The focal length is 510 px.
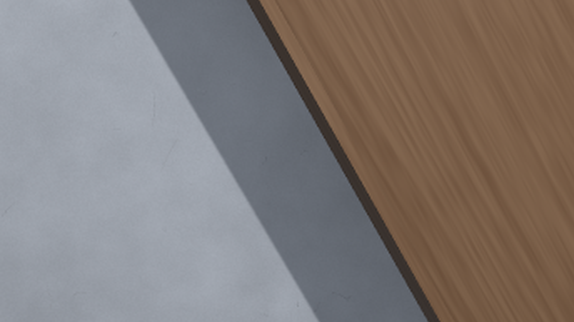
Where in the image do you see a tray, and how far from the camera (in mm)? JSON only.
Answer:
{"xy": [528, 119], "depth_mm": 208}

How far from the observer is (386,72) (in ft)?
0.658

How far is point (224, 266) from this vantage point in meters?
0.201

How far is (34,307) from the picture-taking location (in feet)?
0.632

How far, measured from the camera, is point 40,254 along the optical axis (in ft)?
0.629

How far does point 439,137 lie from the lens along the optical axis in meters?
0.205

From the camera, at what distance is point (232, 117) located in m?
0.198

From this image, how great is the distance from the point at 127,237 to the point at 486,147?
143 millimetres

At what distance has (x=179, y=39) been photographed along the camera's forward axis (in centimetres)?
19.4

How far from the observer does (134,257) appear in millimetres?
196

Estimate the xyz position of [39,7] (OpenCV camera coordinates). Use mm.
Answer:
(-95, -59, 187)

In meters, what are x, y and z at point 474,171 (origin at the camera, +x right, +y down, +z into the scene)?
(0.070, 0.005, 0.207)
